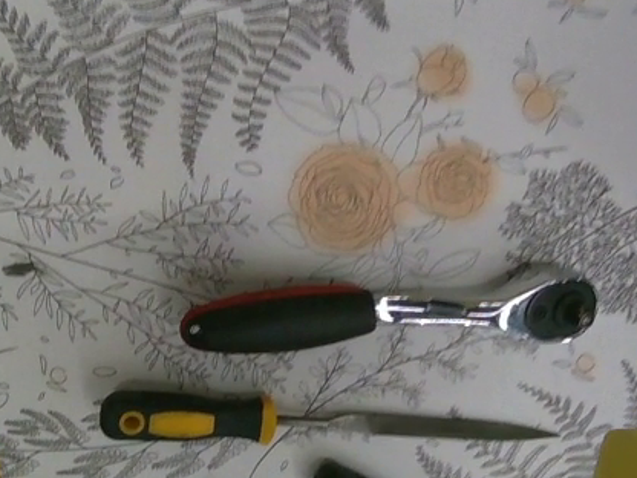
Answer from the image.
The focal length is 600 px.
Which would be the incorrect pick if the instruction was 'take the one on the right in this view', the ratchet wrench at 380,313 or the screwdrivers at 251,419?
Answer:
the screwdrivers
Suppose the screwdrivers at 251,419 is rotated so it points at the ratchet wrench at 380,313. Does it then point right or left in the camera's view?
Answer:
right
